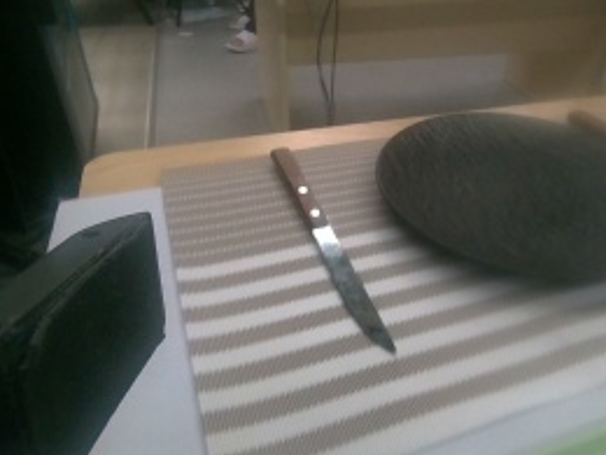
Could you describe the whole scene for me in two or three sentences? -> A knife with a brown handle lies on a striped brown and white placemat, next to a dark round plate. The mat is on a light wooden table, and a black object, probably part of the gripper, shows at the lower left. Behind the table are a grey floor, a dark cable and someone's light-coloured shoe.
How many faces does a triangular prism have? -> Five faces
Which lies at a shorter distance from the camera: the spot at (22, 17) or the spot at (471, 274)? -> The spot at (471, 274)
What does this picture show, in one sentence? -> It shows a table set with a striped placemat, a knife and a dark round plate, seen from close up.
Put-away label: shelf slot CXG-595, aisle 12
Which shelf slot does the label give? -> CXG-595
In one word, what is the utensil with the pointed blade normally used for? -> Cutting
